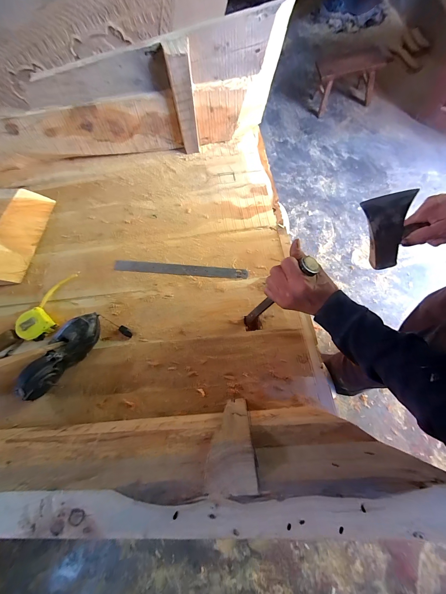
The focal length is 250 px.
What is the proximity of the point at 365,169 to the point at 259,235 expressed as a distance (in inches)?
54.62

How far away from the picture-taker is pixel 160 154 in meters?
0.761

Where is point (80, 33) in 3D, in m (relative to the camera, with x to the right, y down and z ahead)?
(-0.794, -1.468, 1.390)

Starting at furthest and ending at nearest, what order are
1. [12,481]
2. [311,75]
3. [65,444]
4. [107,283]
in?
1. [311,75]
2. [107,283]
3. [65,444]
4. [12,481]

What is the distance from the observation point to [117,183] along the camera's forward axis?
732mm

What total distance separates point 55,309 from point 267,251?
538 millimetres

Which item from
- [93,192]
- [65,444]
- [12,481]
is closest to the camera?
[12,481]

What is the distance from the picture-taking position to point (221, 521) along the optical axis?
0.872 feet

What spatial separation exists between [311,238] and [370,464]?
1293mm

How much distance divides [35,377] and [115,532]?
0.327 meters

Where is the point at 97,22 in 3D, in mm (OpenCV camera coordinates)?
(-674, -1472, 1339)

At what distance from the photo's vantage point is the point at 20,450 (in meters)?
0.405

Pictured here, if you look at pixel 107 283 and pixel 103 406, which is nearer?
pixel 103 406

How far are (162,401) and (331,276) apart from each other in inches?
44.61

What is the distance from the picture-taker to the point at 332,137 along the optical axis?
171.3cm

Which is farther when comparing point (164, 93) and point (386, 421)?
point (386, 421)

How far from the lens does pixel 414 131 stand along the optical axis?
166.7 cm

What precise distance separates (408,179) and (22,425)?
2140mm

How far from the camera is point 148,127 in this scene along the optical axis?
0.703 m

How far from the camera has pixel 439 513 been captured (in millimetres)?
248

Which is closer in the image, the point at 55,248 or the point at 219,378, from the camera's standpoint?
the point at 219,378

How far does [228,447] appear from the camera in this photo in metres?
0.308

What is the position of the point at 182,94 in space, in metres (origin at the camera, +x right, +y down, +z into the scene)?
(-0.104, -0.516, 0.637)
